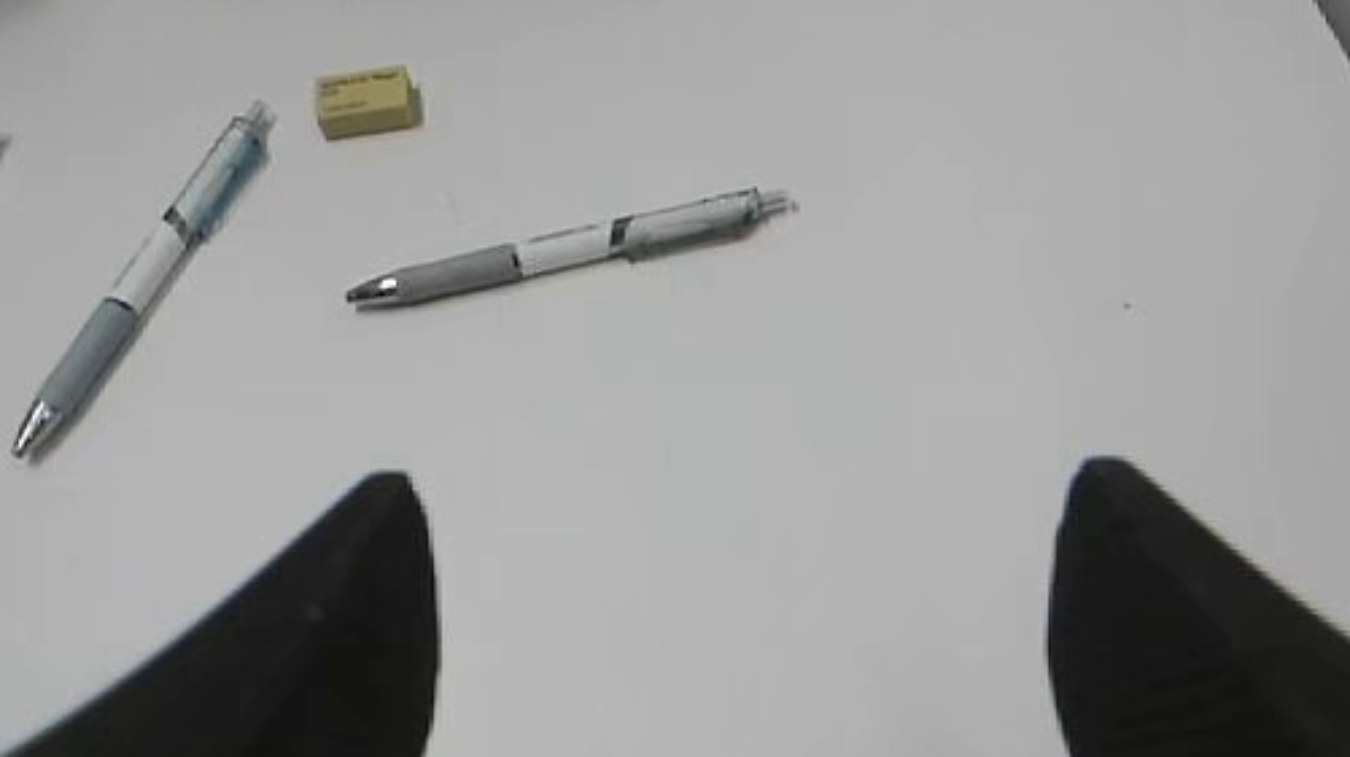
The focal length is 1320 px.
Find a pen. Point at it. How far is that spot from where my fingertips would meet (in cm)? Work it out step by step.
Where the fingertips would meet: pixel (749, 569), depth ≈ 12.1 cm
Pen: pixel (192, 219), depth ≈ 43.3 cm
Forward = object depth - fingertip depth = 43.3 - 12.1 = 31.2 cm
Right of the fingertips ≈ -18.4 cm
Down from the fingertips ≈ -4.9 cm
Total distance = sqrt(forward^2 + right^2 + down^2) = sqrt(31.2^2 + (-18.4)^2 + (-4.9)^2) = 36.6 cm
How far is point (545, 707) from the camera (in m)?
0.341
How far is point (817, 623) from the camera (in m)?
0.353
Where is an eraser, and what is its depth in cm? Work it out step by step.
Location: (370, 101)
Edge pixels: (315, 110), (419, 93)
Apparent span = sqrt((419 - 315)^2 + (110 - 93)^2) = 105 px
Actual span ≈ 3.5 cm
Depth = focal length * actual span / apparent span = 1320 * 3.5 / 105 = 44.0 cm
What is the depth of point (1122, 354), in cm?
40.4
